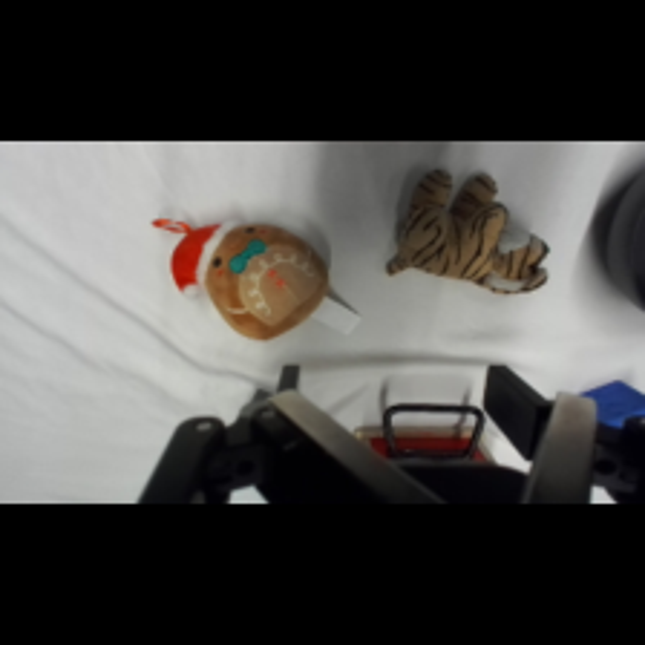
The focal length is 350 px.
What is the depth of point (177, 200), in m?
0.336
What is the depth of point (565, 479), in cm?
7.6
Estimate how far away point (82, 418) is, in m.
0.410
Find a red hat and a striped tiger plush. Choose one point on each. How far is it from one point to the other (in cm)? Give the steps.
Red hat: pixel (188, 266), depth ≈ 31.0 cm
Striped tiger plush: pixel (476, 243), depth ≈ 29.0 cm
Gap across the image ≈ 24.8 cm
Depth gap = 31.0 - 29.0 = 2.0 cm
Distance = √(gap across the image² + depth gap²) = √(24.8² + 2.0²) = 24.9 cm
